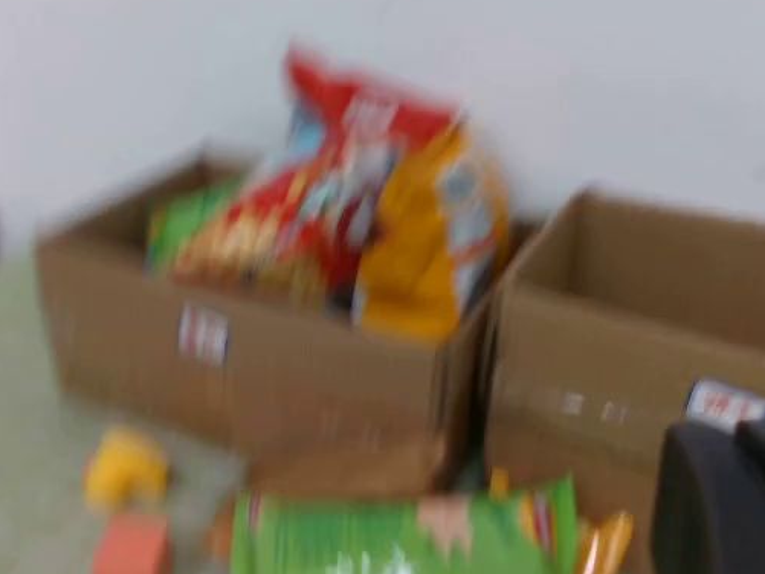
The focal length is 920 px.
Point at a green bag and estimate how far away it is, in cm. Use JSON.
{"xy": [455, 541], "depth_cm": 51.7}
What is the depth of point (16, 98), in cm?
91.5
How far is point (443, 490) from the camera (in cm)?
58.2
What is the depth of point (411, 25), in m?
0.693
